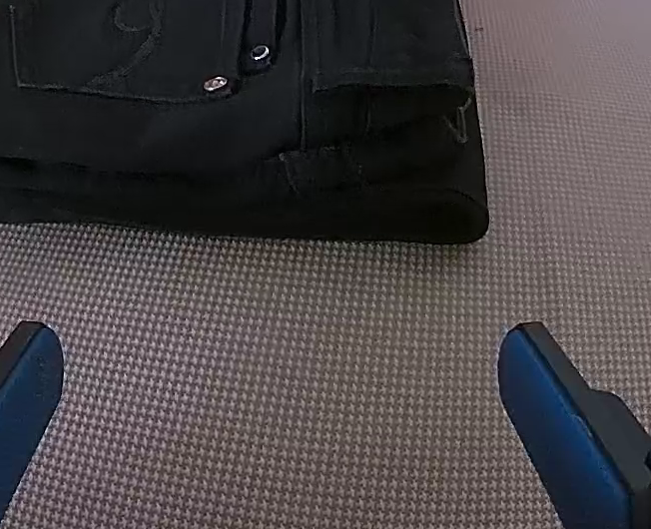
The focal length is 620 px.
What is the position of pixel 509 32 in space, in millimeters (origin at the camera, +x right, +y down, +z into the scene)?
(100, -119, 299)

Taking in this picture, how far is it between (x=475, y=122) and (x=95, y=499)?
192 millimetres

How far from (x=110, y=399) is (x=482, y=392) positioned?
0.398 feet

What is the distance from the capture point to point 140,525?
0.171 metres

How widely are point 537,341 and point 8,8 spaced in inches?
11.36

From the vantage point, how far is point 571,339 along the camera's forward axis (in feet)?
0.675

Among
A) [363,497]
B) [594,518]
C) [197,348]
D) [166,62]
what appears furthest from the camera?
[166,62]

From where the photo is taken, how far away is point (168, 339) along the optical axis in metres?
0.205

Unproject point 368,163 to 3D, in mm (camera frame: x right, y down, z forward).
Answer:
(15, -34, 208)

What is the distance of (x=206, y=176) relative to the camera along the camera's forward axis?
211 mm

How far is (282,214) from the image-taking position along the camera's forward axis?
220 mm

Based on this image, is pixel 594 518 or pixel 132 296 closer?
pixel 594 518

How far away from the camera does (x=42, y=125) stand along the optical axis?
0.707ft

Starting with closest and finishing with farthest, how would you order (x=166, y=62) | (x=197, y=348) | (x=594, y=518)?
(x=594, y=518), (x=197, y=348), (x=166, y=62)

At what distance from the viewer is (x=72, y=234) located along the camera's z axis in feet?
0.748

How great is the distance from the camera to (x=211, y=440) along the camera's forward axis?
0.187m

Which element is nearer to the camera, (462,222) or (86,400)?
(86,400)

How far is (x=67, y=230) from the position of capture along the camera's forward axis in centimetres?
22.9

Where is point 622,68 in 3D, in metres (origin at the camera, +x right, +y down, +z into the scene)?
(0.159, -0.097, 0.286)

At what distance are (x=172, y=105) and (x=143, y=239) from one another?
0.173ft

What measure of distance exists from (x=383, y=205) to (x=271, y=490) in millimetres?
103

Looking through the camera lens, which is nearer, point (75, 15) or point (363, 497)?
point (363, 497)

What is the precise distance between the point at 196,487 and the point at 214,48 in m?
0.173
